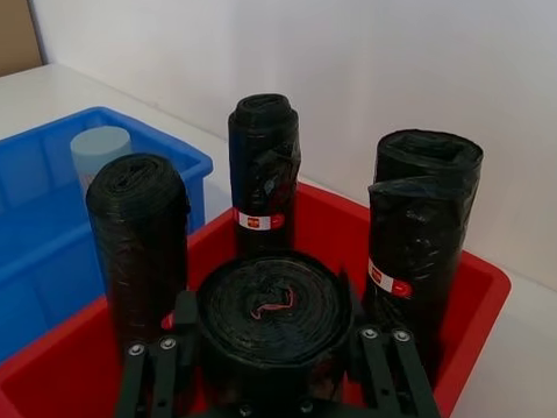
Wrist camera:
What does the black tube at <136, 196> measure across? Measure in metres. 0.038 metres
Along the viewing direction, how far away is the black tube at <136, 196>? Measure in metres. 0.185 metres
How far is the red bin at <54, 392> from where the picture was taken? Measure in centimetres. 23.5 centimetres
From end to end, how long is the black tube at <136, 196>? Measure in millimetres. 79 millimetres
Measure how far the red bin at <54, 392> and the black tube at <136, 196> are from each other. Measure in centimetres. 12.9 centimetres
